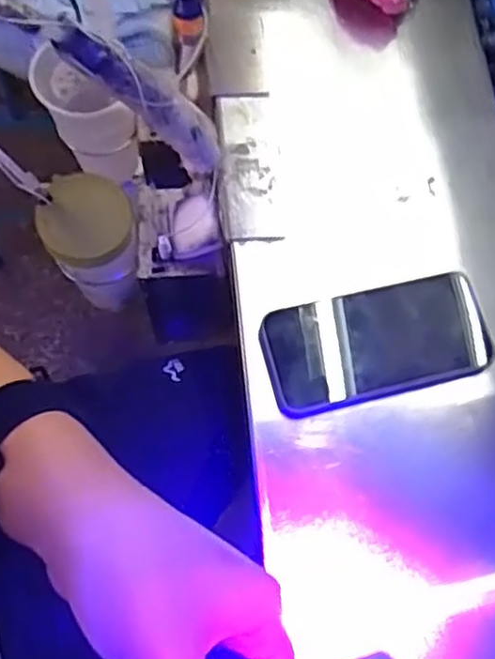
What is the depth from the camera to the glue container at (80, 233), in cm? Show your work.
Opposite edges: (95, 174), (95, 307)
True size across the view ≈ 11.6 cm
Size in pixels = 307 - 174 = 133 px
Focal length ≈ 690 px
Depth = focal length × true size / size in pixels = 690 × 11.6 / 133 = 60.2 cm
